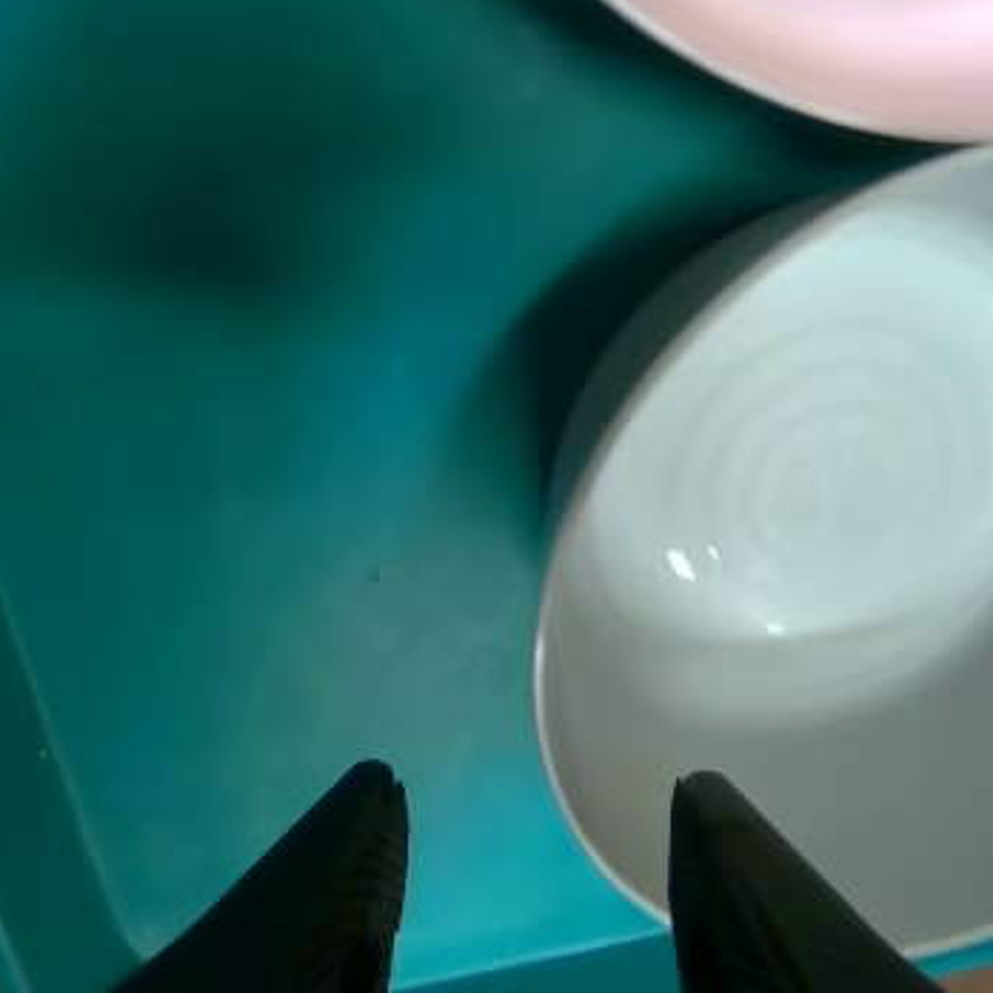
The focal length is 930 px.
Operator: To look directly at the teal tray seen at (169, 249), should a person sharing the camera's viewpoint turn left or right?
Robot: left
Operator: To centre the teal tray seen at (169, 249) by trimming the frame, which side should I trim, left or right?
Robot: right
